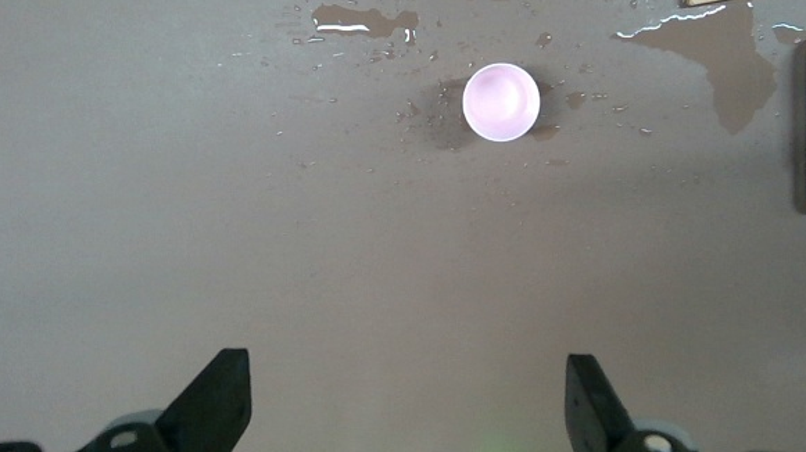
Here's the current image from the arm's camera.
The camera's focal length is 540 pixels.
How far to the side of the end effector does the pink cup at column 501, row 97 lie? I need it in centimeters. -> Around 7.3 cm right.
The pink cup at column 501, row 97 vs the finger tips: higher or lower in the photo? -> The pink cup at column 501, row 97 is higher in the photo.
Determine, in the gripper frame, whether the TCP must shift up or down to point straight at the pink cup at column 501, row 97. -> It's up.
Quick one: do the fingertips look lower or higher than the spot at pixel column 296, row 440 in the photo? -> In the photo, the fingertips appear higher than the spot at pixel column 296, row 440.
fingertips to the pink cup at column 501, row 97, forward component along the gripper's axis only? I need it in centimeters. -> Approximately 42.7 cm.
